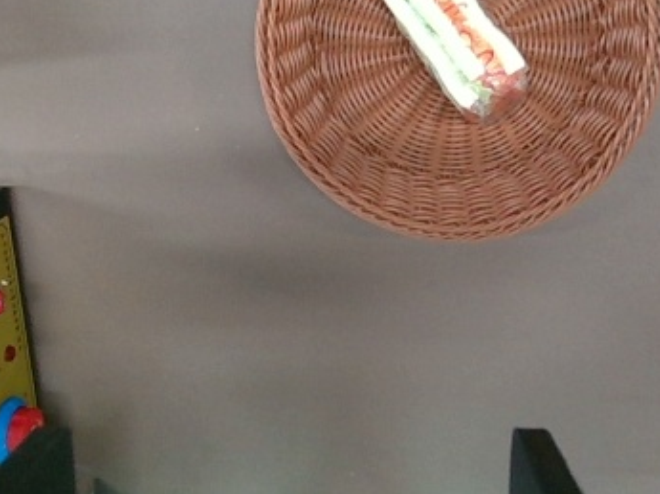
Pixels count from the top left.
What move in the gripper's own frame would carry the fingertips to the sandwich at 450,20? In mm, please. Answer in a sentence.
That's 77 mm to the right, 115 mm up and 339 mm forward.
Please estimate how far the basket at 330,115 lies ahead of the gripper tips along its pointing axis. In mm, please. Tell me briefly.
Around 437 mm forward.
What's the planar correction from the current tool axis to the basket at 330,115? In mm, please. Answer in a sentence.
To center the basket at 330,115 on the tool axis, the gripper moves 4 mm to the left and 48 mm up.
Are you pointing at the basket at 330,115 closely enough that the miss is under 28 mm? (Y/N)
N
